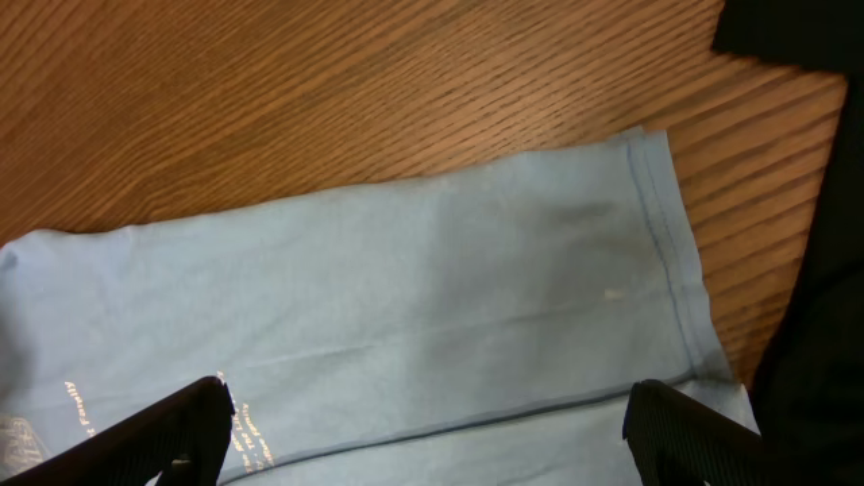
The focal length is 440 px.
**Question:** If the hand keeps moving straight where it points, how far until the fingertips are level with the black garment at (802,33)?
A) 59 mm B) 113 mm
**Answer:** B

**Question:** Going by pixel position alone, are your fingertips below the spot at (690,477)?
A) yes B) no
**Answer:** B

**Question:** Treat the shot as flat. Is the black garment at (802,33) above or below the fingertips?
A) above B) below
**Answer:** A

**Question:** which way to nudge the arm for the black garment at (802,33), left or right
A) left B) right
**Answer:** B

